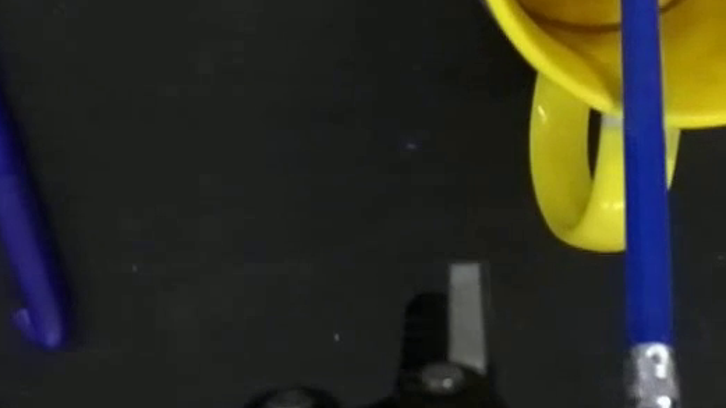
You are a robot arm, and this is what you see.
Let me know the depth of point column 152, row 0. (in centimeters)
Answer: Approximately 25.5 cm.
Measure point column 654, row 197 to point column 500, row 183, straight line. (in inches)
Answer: About 4.7 in apart.
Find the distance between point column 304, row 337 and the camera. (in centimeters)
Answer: Roughly 28.5 cm from the viewpoint.
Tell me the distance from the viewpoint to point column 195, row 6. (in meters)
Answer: Somewhere near 0.255 m.
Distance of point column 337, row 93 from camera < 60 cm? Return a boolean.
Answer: True
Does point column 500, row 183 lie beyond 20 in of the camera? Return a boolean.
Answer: False
